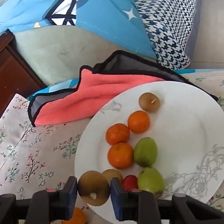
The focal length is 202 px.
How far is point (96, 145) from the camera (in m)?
0.284
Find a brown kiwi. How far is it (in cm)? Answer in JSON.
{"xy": [94, 188], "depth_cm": 13.5}
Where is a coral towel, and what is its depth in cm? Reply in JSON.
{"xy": [90, 96], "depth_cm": 33.3}
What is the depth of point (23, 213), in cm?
8.6
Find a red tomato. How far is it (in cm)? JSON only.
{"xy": [130, 182], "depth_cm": 21.2}
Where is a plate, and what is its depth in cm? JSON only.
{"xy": [198, 120], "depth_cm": 22.3}
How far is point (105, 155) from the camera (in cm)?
27.0
